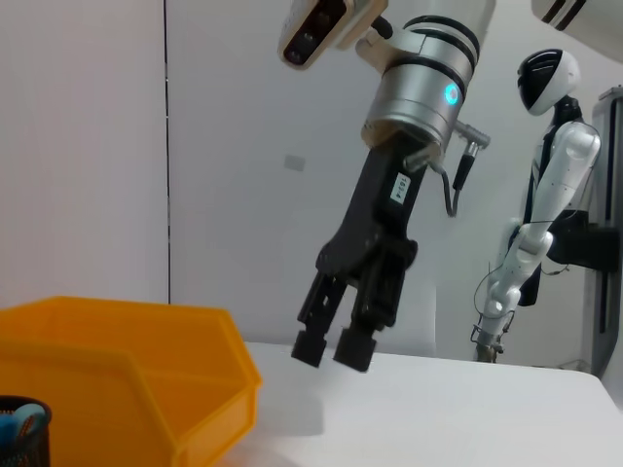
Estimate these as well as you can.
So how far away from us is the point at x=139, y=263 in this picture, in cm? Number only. 84.0
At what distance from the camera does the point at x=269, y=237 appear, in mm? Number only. 877
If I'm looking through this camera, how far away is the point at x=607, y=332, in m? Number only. 1.859
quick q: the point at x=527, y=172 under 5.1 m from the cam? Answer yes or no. yes
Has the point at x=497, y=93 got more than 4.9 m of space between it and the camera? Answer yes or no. no
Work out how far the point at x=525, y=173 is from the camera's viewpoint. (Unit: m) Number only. 2.457
